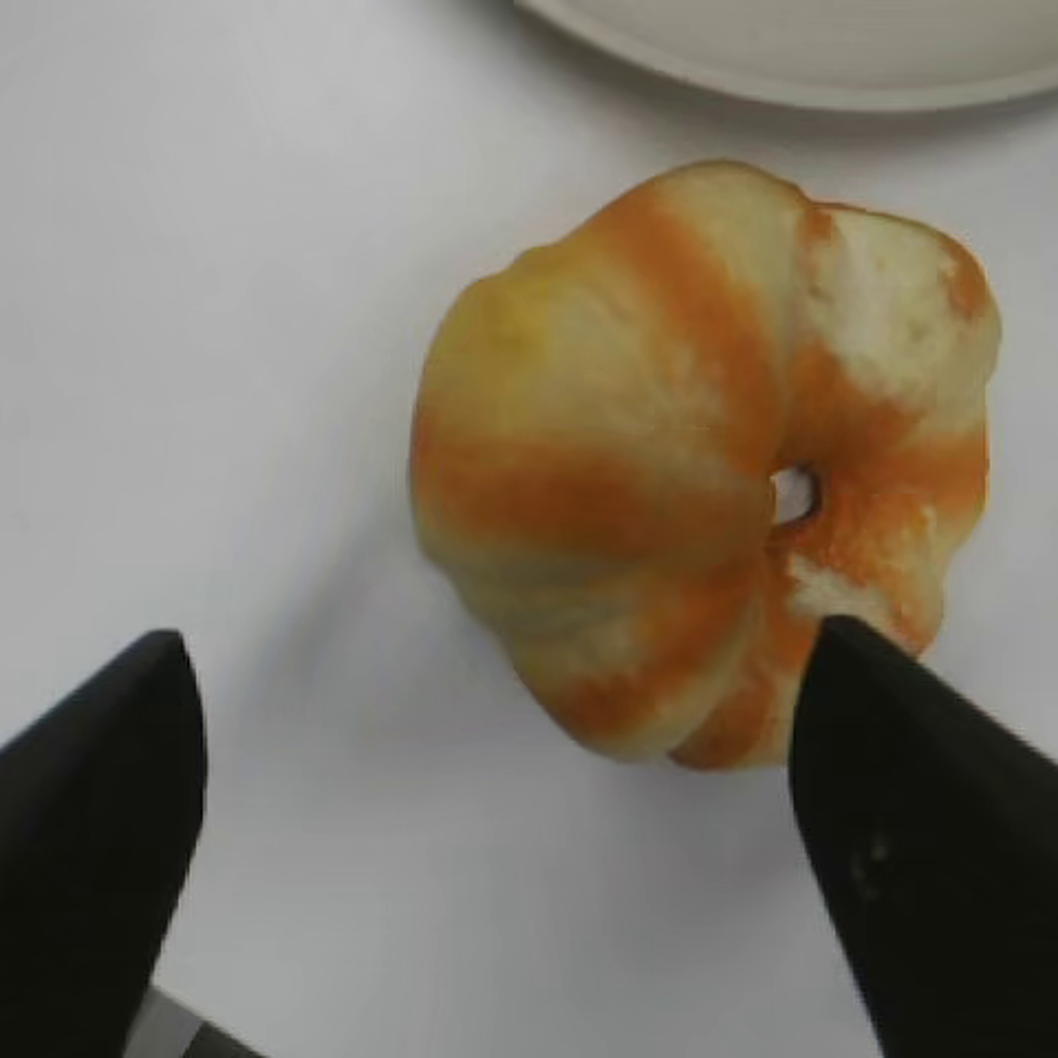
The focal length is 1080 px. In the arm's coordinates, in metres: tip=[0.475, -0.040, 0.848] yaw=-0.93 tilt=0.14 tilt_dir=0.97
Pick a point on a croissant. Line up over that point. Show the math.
Croissant: at (691, 463)
Where the gripper would land: (513, 621)
Gap right in the picture ≈ 0.022 m
Gap up in the picture ≈ 0.024 m
Picture right, in the arm's axes = (cos(yaw), sin(yaw)) = (cos(-0.93), sin(-0.93)) = (0.598, -0.802)
Picture up, in the arm's axes = (-sin(yaw), cos(yaw)) = (0.802, 0.598)
Move = gap right · picture right + gap up · picture up = 0.022 · (0.598, -0.802) + 0.024 · (0.802, 0.598) = (0.032, -0.003) m
Target = tip + move = (0.475, -0.040) + (0.032, -0.003) = (0.507, -0.043) m
Distance to move = √(0.032² + (-0.003)²) = 0.032 m
Already lined up (within 0.02 m)? 0.032 ≥ 0.02, so no
